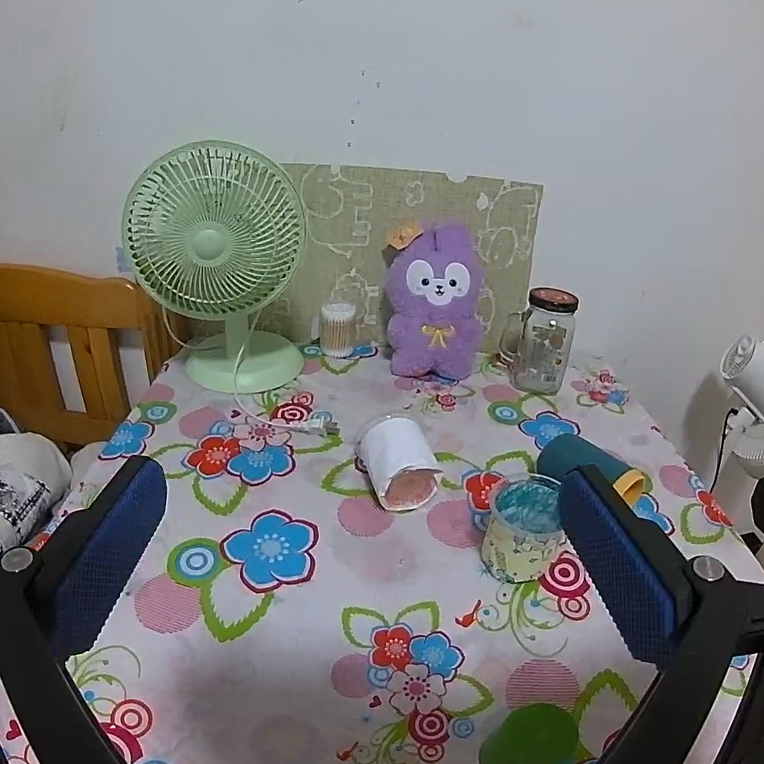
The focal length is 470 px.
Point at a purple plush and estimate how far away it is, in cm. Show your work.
Position in the image: (432, 282)
Endpoints: (433, 228), (435, 372)
Size in pixels = √((435 - 433)² + (372 - 228)²) = 144 px
Physical size ≈ 21.0 cm
Depth = focal length · physical size / size in pixels = 470 · 21.0 / 144 = 68.5 cm
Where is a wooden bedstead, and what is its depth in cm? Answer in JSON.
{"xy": [5, 306], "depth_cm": 71.4}
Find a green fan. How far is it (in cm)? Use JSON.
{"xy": [215, 219], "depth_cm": 49.3}
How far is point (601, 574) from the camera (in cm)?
8.0
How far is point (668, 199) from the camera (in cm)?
67.7
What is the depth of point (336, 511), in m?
0.43
